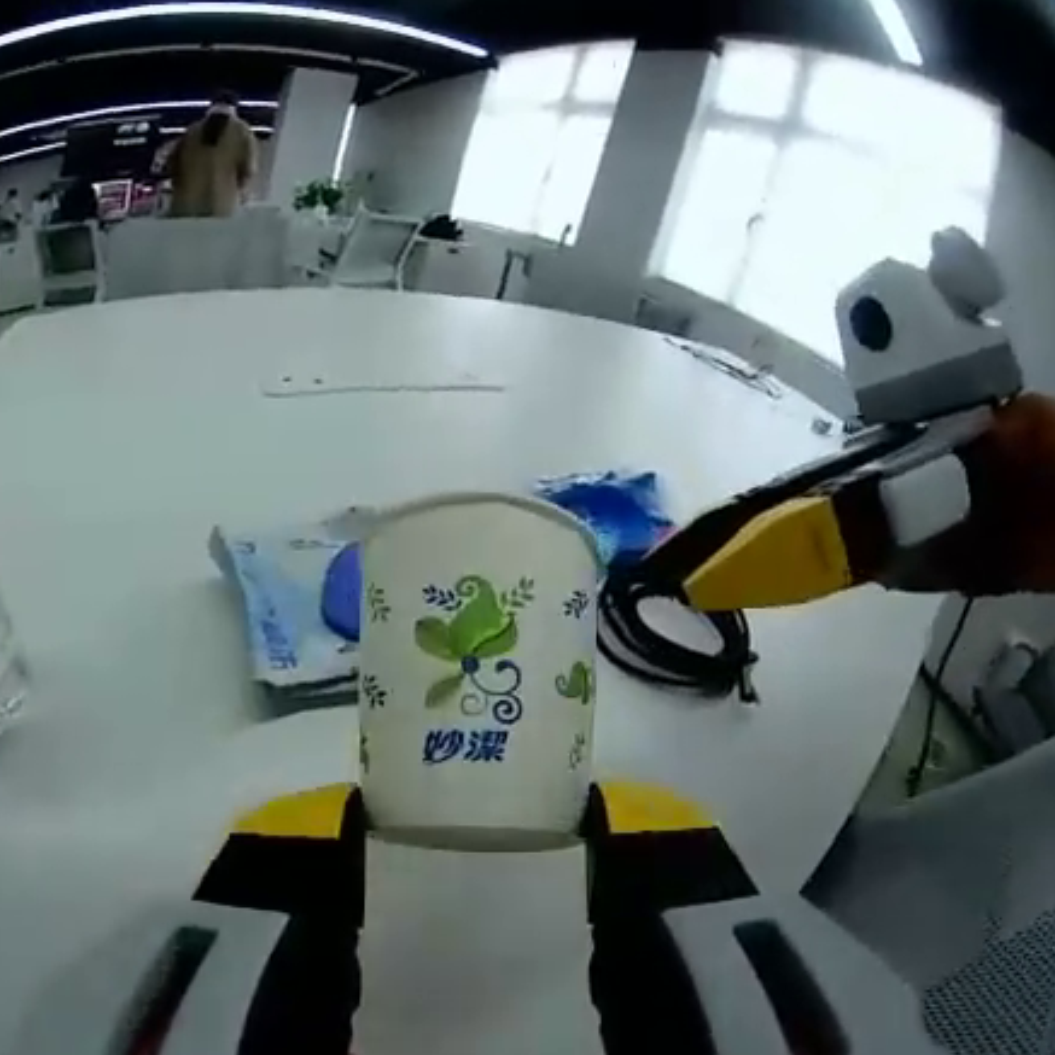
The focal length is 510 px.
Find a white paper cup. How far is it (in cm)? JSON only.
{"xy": [479, 665], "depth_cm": 10.1}
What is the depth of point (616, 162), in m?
2.37
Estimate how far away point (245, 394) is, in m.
0.45
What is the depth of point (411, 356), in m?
0.64
